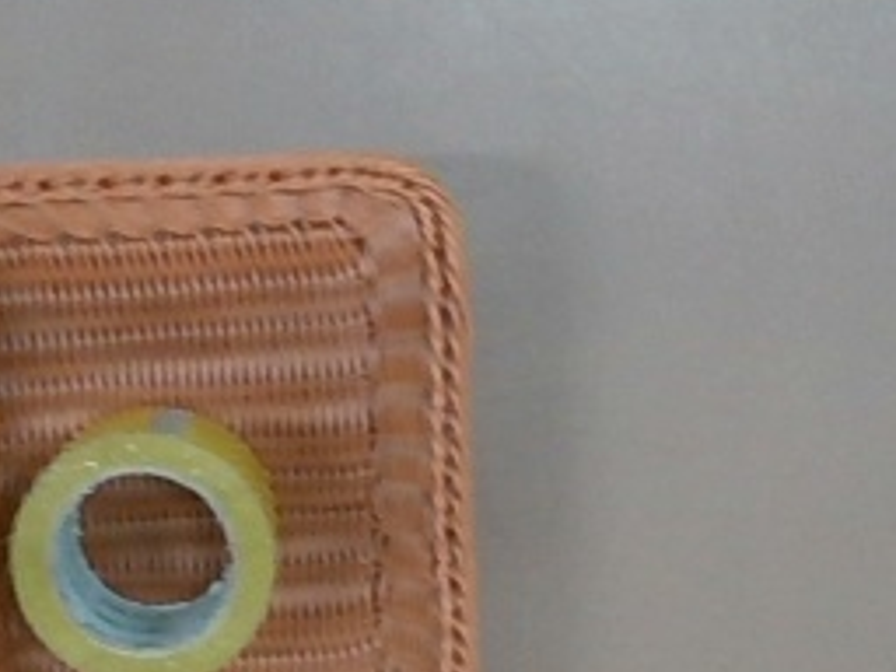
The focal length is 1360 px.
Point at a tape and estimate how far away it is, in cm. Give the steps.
Position in the image: (120, 642)
Edge pixels: (12, 547), (274, 547)
Size in pixels = 274 - 12 = 262 px
True size ≈ 10.8 cm
Distance = focal length · true size / size in pixels = 1360 · 10.8 / 262 = 56.1 cm
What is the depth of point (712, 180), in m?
0.601
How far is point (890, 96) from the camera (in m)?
0.598
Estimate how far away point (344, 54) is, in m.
0.587
